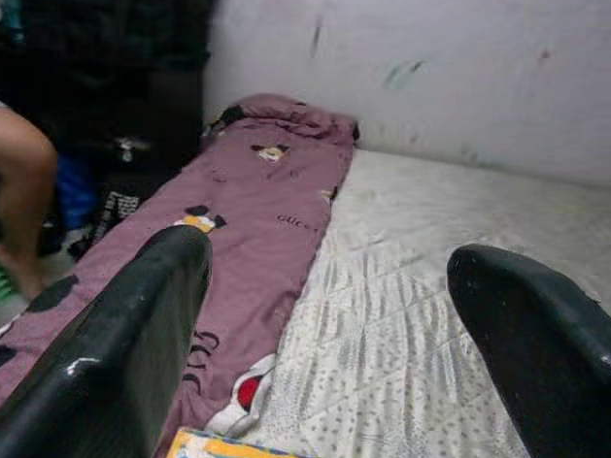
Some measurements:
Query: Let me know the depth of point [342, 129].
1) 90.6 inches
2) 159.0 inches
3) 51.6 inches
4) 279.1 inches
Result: 3
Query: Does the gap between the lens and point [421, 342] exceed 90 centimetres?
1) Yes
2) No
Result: 2
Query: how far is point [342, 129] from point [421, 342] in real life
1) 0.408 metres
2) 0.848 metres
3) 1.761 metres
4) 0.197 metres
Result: 2
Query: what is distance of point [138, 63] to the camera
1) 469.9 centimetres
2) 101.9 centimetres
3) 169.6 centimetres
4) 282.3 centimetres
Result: 2
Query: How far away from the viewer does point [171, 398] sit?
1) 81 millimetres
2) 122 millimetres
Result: 1
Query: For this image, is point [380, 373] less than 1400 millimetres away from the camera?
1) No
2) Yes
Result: 2
